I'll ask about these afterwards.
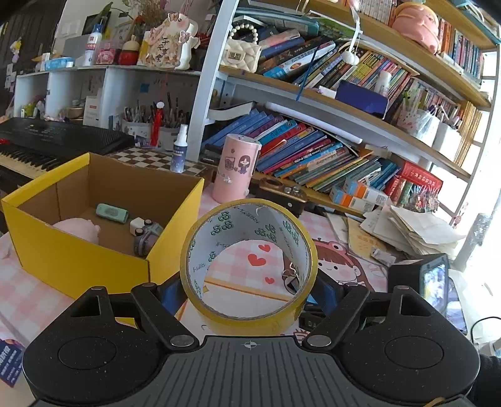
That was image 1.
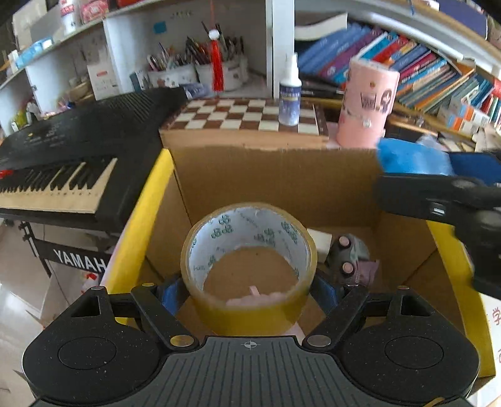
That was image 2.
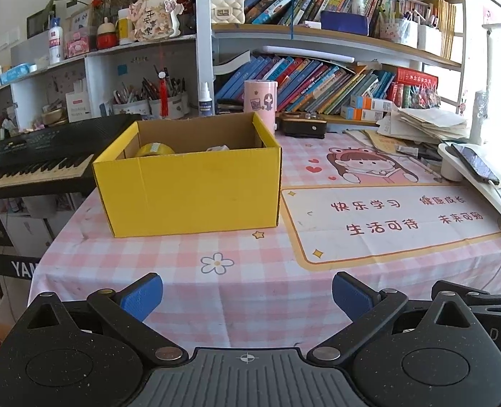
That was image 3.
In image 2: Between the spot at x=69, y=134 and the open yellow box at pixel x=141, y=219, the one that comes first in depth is the open yellow box at pixel x=141, y=219.
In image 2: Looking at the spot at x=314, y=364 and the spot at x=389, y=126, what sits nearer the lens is the spot at x=314, y=364.
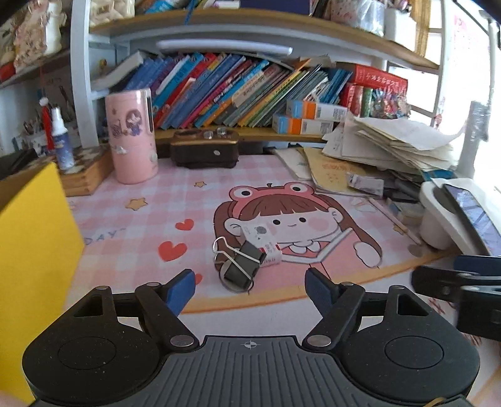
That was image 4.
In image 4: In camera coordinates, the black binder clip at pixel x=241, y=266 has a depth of 0.214 m.
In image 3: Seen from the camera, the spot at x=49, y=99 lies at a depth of 0.913 m.
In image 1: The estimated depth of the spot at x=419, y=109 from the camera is 0.492 m.
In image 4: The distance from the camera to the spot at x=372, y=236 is 0.285 m.
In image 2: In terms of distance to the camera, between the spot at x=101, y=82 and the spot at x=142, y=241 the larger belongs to the spot at x=101, y=82.
